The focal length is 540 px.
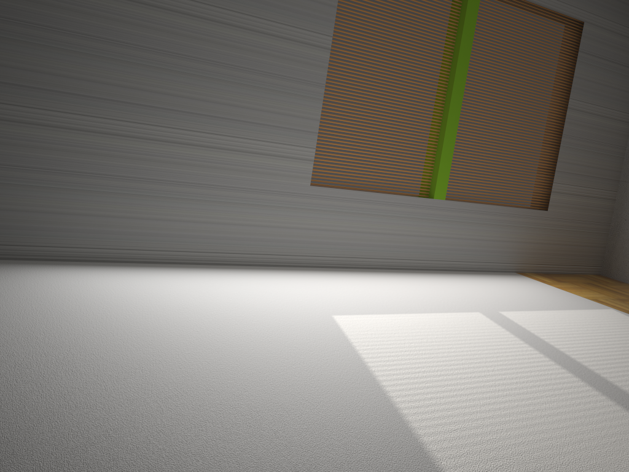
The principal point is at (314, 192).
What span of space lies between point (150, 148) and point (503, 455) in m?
2.79

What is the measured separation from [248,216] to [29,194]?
1477 millimetres

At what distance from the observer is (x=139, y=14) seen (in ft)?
11.6

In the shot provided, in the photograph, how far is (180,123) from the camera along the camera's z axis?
3763mm

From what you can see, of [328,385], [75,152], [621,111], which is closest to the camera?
[328,385]

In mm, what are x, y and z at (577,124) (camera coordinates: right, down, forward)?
(2724, -706, 5633)

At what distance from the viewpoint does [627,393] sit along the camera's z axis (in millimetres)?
2760

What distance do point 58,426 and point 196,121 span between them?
95.0 inches

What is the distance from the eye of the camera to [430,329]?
330 cm

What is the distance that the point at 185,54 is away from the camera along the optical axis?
3.71 meters

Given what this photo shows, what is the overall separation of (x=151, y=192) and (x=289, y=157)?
107 cm

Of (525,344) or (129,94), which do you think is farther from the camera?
(129,94)

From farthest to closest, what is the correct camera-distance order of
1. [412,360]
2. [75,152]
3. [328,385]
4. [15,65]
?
[75,152], [15,65], [412,360], [328,385]

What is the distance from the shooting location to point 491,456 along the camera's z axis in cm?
196

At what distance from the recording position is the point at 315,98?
4207mm

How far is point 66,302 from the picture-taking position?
284 centimetres

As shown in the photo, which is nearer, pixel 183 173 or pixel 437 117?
pixel 183 173

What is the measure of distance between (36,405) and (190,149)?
2.23 meters

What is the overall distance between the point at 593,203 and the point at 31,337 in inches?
221

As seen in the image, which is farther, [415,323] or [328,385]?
[415,323]

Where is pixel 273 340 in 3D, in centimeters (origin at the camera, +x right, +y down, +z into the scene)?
(-21, 75, 275)

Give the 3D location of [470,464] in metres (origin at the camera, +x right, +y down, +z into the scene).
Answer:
(0.54, 0.94, 1.88)

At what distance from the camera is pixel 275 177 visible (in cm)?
416
